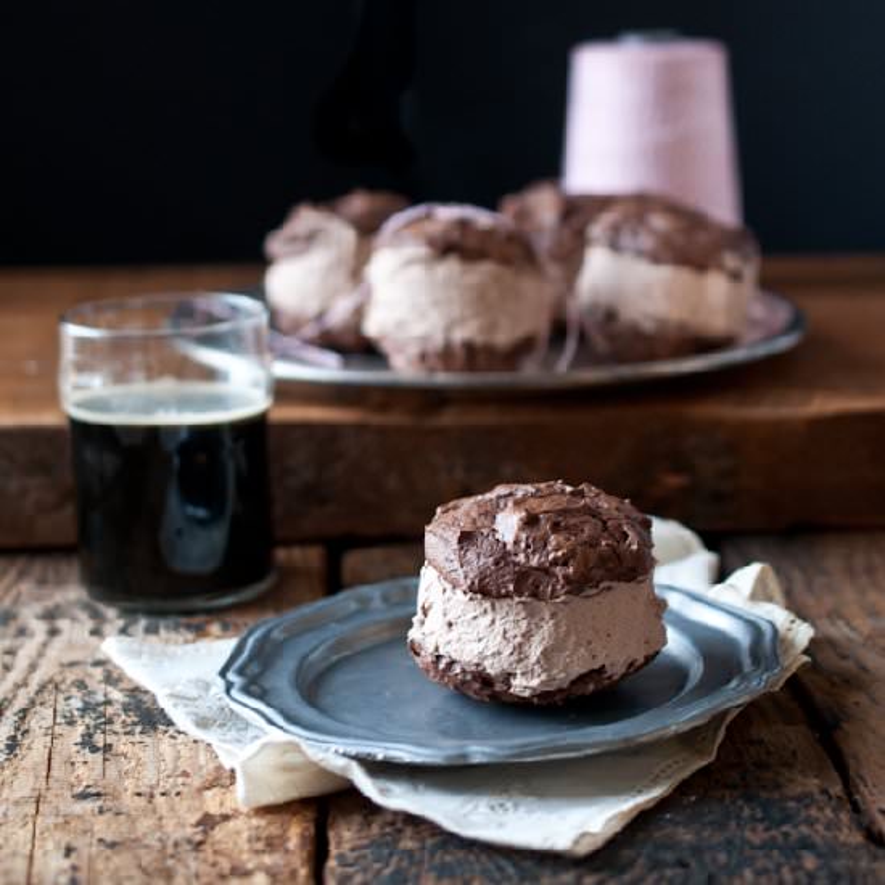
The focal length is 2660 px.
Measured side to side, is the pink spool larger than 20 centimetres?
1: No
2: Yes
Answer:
1
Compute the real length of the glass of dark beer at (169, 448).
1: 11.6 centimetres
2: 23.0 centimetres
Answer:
1
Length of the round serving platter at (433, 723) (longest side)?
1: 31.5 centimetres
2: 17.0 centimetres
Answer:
2
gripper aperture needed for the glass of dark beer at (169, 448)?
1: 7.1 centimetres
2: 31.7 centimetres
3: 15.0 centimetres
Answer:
1
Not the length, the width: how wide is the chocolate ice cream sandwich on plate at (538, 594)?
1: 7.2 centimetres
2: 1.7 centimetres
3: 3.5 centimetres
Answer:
1
